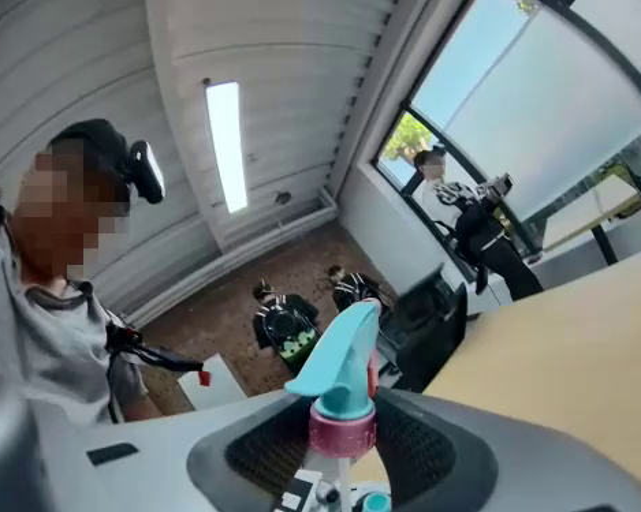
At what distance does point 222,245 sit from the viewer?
2.426 meters

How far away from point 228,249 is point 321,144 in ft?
5.695

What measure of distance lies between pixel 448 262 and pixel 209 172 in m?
2.754

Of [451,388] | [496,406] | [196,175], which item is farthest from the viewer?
[196,175]

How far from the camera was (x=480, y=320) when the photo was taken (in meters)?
0.634

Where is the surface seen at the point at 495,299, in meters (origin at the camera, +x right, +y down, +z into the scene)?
(1.844, 0.408, 1.694)

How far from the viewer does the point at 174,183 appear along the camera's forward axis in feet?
5.482

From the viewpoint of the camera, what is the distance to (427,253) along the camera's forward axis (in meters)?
2.307

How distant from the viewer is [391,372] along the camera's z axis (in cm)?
220.8

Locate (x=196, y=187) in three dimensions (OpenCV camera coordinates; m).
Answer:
(-1.051, -0.597, 1.638)

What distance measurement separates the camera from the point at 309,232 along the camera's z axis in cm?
319.9

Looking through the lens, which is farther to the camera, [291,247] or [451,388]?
[291,247]

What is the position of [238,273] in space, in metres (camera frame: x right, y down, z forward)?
(-1.106, 0.220, 2.714)

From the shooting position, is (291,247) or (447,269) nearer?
(447,269)

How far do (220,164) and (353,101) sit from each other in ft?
5.367

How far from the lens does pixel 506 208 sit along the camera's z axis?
5.023 feet

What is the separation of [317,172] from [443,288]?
253.1 cm

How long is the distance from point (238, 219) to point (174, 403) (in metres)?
2.375

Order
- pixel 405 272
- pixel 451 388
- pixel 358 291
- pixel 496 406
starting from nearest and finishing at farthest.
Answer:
pixel 496 406, pixel 451 388, pixel 358 291, pixel 405 272

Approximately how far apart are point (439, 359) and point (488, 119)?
7.072 ft

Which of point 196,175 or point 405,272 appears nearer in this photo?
point 196,175

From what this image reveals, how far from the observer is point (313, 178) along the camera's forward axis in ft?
9.326

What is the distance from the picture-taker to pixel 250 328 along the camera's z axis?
95.24 inches
